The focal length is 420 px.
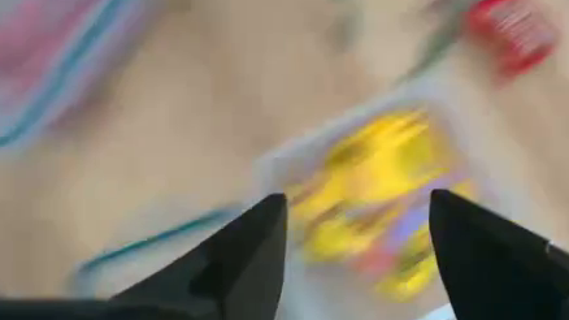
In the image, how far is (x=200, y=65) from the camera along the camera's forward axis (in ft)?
1.414

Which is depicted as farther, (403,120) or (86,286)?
(86,286)

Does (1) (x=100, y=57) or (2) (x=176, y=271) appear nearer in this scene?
(2) (x=176, y=271)

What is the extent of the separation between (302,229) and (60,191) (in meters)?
0.239

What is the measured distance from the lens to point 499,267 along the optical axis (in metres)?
0.069

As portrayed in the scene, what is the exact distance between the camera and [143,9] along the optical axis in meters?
0.448

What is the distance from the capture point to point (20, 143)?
0.376 metres

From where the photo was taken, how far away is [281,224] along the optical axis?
0.090 metres

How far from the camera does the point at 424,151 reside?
34.7 centimetres

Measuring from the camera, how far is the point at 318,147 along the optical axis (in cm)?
40.1

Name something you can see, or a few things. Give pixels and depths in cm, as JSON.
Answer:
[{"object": "yellow candy", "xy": [363, 168], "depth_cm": 33.8}]

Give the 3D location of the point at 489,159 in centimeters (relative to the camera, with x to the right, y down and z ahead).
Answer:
(19.1, -0.1, 37.5)

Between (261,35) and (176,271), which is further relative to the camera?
(261,35)

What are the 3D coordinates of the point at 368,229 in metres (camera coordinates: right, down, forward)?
(0.069, 0.056, 0.340)

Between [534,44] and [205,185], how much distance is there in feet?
1.138

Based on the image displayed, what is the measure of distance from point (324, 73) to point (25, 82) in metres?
0.259

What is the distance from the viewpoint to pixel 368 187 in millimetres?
336

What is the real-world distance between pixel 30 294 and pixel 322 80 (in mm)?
339
